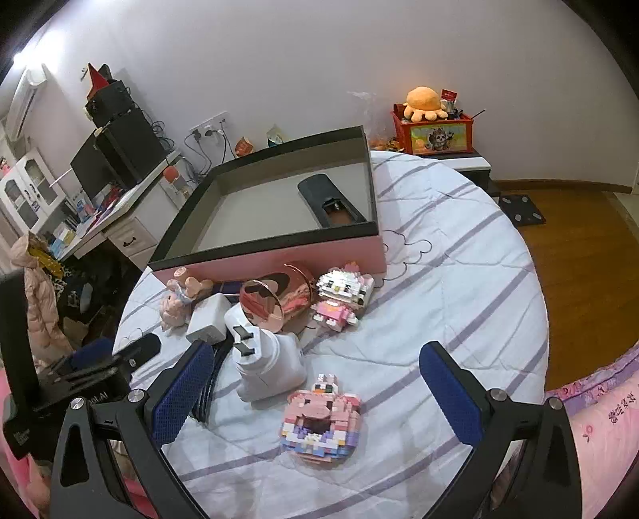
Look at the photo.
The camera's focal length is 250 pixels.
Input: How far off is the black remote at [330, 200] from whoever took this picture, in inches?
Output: The camera is separated from the black remote at [330, 200] by 11.2in.
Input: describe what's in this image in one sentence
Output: Black gripper jaws with blue pads reach toward a round table with a striped white cloth, holding an open box, small block toys, a plug adapter and other small items, in a room with a desk and wooden floor.
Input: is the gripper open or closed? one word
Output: Open
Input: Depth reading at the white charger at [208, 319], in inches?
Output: Relative to the camera, the white charger at [208, 319] sits at a depth of 8.6in.
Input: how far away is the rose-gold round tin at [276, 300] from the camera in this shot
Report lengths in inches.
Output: The rose-gold round tin at [276, 300] appears at a camera distance of 7.4in.
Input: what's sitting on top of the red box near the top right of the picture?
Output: It's an orange octopus-like plush toy.
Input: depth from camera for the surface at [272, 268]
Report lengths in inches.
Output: Seen from the camera, the surface at [272, 268] lies at a depth of 9.4in.
